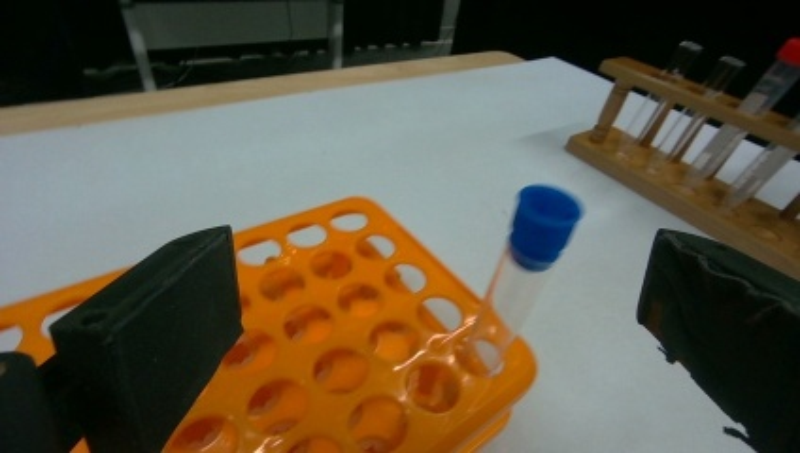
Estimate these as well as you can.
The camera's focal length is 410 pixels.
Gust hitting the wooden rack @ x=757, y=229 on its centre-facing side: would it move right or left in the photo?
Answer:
right
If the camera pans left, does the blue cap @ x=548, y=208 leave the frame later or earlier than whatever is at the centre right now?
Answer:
earlier
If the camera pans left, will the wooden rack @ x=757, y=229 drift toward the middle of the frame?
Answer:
no
